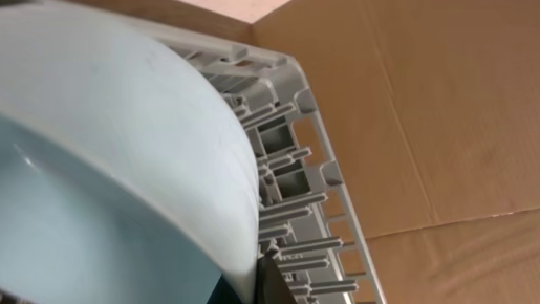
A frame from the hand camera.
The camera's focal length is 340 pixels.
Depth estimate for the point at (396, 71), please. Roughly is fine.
20 inches
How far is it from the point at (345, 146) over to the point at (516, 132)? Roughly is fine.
9 inches
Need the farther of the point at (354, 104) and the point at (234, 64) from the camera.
The point at (354, 104)
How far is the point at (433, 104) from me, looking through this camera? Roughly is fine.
20 inches
